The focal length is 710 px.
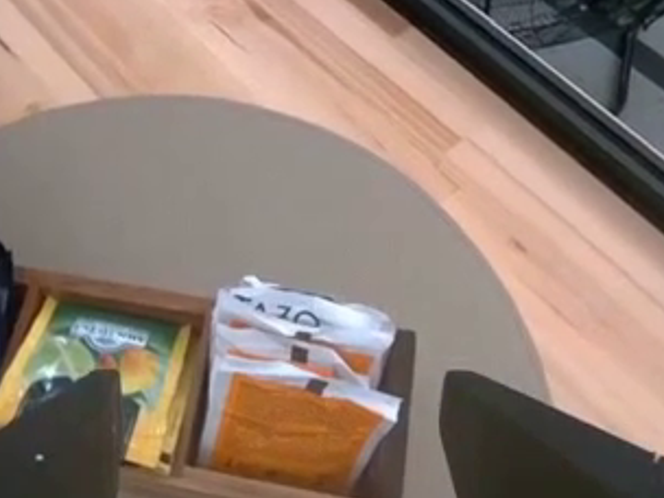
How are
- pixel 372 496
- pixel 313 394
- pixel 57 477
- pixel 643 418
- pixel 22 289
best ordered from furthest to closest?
pixel 643 418 → pixel 22 289 → pixel 372 496 → pixel 313 394 → pixel 57 477

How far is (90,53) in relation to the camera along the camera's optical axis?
1.348 ft

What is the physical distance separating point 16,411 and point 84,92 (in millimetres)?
218

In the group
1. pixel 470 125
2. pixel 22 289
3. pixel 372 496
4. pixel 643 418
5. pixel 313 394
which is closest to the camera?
pixel 313 394

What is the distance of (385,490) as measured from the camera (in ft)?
0.846

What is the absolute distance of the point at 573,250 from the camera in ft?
1.264

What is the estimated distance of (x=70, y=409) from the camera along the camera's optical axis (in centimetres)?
8.3

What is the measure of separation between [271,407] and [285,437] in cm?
1.8

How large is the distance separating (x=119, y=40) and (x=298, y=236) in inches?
6.70

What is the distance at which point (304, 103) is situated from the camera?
0.410 m

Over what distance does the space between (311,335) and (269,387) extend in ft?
0.100

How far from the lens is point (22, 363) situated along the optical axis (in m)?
0.261

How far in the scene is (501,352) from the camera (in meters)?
0.352

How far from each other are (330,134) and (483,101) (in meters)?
0.092

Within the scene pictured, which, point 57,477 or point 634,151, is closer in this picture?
point 57,477

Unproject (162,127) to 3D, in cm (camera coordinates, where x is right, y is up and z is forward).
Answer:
(-9.5, 6.8, 39.0)

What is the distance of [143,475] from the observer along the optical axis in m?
0.257

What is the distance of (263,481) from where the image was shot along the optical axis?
0.261 metres

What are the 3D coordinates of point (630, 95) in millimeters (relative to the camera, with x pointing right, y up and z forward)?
(611, 319, 1597)

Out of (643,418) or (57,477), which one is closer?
(57,477)

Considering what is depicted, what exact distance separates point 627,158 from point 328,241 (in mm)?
162

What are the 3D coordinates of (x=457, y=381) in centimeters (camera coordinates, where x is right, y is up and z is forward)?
(1.8, -1.9, 10.6)

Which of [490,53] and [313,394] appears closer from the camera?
[313,394]
